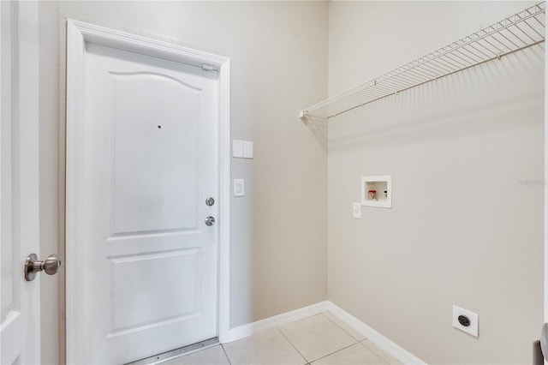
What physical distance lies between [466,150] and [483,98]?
256 mm

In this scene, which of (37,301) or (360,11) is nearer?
(37,301)

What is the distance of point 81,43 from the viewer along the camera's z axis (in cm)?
133

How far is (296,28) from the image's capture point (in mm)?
2000

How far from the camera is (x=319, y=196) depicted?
2.12 metres

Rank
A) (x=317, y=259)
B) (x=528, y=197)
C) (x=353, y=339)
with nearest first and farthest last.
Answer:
(x=528, y=197)
(x=353, y=339)
(x=317, y=259)

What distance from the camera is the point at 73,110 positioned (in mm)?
1307

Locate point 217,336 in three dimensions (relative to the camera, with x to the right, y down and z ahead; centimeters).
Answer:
(-41, 111, 176)

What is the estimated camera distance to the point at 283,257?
6.43 feet

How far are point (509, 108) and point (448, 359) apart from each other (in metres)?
1.32

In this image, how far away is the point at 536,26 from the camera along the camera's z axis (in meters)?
1.03

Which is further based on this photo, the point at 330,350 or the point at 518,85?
the point at 330,350

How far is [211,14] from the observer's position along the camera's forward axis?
167cm

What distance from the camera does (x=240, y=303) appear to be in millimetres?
1784

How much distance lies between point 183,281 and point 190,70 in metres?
1.45

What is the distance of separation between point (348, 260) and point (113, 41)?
2161 millimetres

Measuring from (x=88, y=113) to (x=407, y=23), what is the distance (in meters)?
2.00

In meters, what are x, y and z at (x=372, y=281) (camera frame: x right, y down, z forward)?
(0.70, 0.71, 1.75)

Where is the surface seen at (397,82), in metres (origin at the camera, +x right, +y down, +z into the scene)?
(0.77, -0.62, 1.52)

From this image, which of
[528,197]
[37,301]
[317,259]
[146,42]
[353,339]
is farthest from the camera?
[317,259]

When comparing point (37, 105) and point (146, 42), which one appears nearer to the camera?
point (37, 105)

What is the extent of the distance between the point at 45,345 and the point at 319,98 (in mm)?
2301

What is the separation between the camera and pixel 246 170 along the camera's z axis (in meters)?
1.79
